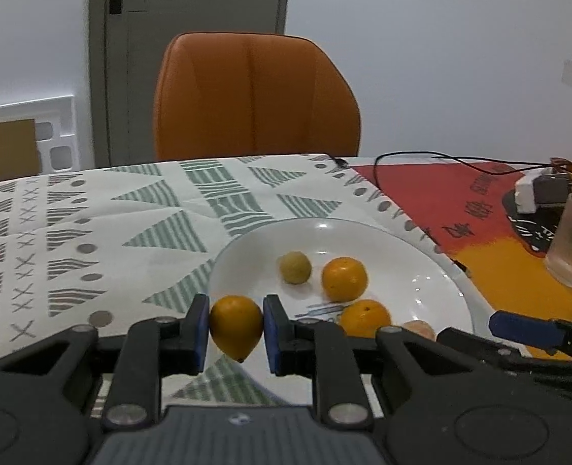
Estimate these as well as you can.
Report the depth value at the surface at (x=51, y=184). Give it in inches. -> 15.6 inches
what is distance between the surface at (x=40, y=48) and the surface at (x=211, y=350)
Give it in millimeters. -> 1525 millimeters
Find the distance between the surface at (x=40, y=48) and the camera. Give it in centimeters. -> 114.8 centimeters
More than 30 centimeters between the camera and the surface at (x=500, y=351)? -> nope
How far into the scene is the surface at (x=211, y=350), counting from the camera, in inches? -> 9.9 inches
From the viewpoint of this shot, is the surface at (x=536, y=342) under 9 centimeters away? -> nope
